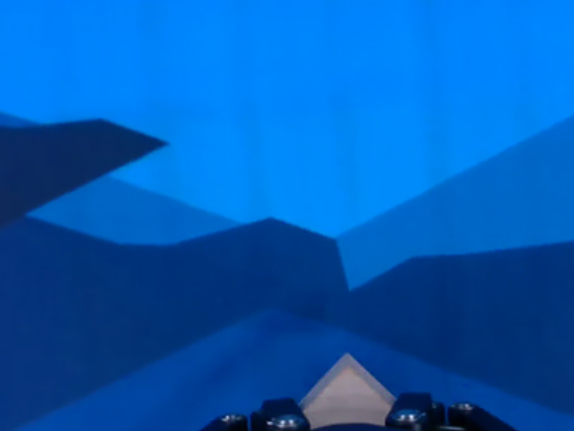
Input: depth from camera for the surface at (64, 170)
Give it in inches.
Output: 12.3 inches
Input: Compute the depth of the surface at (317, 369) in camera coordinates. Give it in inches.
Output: 11.8 inches
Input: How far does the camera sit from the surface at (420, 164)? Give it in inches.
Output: 11.6 inches
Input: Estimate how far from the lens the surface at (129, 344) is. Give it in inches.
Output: 12.2 inches
